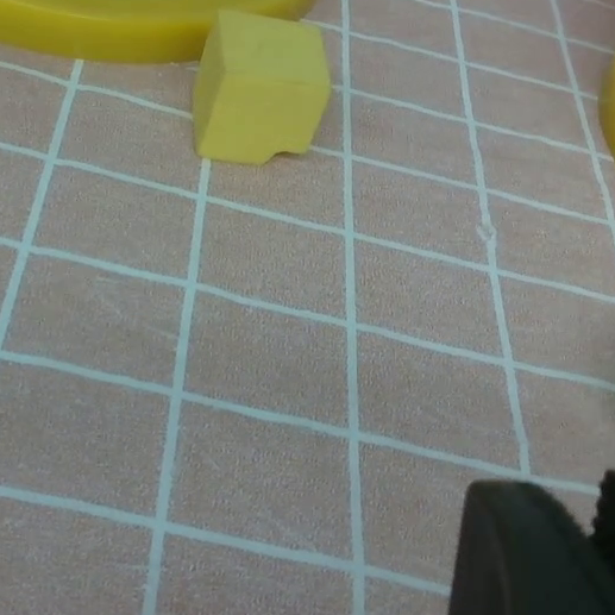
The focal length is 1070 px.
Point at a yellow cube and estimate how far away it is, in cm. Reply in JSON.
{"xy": [263, 76], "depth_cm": 32.6}
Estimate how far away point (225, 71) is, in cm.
32.3
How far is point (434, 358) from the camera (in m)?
0.308
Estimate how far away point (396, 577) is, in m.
0.253
